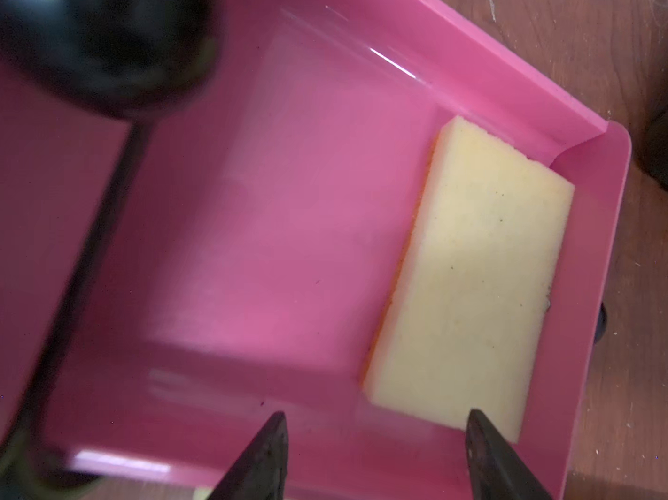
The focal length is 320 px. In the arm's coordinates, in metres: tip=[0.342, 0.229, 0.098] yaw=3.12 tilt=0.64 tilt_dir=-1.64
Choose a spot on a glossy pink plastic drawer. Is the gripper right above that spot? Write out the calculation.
Glossy pink plastic drawer: at (233, 313)
Where the gripper would land: (378, 408)
Offset right in the picture ≈ -0.054 m
Offset up in the picture ≈ 0.032 m
Picture right, in the arm's axes = (cos(yaw), sin(yaw)) = (cos(3.12), sin(3.12)) = (-1.000, 0.022)
Picture up, in the arm's axes = (-sin(yaw), cos(yaw)) = (-0.022, -1.000)
Move = offset right × picture right + offset up × picture up = -0.054 × (-1.000, 0.022) + 0.032 × (-0.022, -1.000) = (0.053, -0.033) m
Goal = tip + move = (0.342, 0.229) + (0.053, -0.033) = (0.395, 0.196) m
Length of the move = √(0.053² + (-0.033)²) = 0.062 m
Lined up (within 0.02 m)? 0.062 ≥ 0.02, so no
